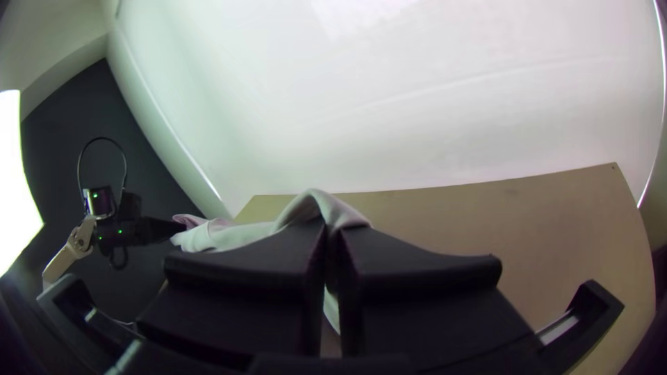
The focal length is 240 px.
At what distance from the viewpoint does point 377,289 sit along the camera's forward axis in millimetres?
37

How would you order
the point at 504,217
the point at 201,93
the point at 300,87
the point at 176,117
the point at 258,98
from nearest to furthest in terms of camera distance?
the point at 504,217, the point at 300,87, the point at 258,98, the point at 201,93, the point at 176,117

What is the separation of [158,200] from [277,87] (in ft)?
4.767

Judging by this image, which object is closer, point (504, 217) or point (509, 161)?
point (504, 217)

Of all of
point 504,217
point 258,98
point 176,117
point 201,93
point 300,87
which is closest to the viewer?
point 504,217

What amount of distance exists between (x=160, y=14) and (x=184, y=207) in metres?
1.403

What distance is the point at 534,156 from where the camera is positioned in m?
0.388

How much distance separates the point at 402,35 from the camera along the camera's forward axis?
39.3 cm

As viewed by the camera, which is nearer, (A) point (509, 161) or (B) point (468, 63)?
(B) point (468, 63)

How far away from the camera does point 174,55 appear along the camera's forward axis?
2.207 feet

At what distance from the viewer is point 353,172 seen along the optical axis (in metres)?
0.643

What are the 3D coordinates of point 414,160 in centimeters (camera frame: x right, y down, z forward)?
(19.3, 0.6, 54.1)

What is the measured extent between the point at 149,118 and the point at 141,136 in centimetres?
42.0

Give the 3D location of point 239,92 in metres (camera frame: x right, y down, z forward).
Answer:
(-0.275, -0.195, 0.651)

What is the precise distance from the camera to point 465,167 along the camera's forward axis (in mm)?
488

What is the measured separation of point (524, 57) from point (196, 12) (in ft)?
2.711

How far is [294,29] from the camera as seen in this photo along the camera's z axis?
472 mm

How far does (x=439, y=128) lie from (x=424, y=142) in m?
0.050

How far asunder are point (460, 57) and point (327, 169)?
45.5cm

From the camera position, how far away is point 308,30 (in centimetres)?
46.1

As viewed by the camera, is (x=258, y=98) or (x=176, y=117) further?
(x=176, y=117)

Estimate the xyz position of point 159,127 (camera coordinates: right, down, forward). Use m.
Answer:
(-0.938, -0.169, 1.043)

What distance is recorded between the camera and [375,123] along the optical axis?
0.531 m
